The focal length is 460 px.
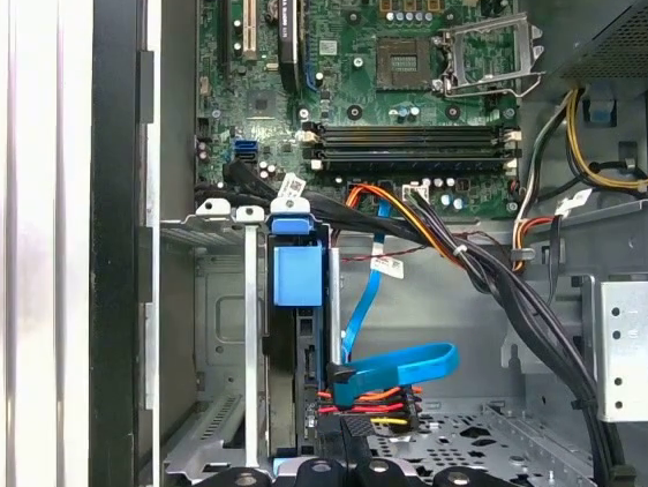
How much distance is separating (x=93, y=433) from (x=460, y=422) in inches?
9.82

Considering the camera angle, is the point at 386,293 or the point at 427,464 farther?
the point at 386,293

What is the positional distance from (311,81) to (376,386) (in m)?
0.237

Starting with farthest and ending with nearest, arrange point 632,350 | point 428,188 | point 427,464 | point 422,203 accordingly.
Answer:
point 428,188 → point 422,203 → point 427,464 → point 632,350

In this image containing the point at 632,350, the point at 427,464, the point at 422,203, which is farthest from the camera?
the point at 422,203

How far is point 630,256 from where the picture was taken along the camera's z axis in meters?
0.231

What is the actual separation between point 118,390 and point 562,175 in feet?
1.134

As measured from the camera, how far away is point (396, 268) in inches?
11.73

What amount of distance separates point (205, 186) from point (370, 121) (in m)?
0.135

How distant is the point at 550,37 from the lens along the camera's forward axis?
32.3 centimetres

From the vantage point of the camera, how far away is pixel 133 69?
7.47 inches

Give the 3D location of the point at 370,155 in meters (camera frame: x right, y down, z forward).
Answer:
(0.034, -0.065, 0.340)

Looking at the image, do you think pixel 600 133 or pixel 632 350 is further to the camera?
pixel 600 133

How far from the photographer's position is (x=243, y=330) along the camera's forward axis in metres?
0.351

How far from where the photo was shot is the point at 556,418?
30.5 cm

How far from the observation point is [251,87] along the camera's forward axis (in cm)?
35.2

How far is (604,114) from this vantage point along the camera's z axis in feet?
1.209

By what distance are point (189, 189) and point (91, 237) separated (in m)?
0.140

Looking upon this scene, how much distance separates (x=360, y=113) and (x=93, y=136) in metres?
0.213

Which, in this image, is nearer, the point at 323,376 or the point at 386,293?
the point at 323,376

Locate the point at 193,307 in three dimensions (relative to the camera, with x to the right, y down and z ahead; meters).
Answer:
(-0.099, 0.049, 0.343)

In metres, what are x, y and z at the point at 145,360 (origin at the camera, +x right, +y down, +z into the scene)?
(-0.075, 0.049, 0.187)

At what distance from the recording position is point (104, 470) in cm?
17.7
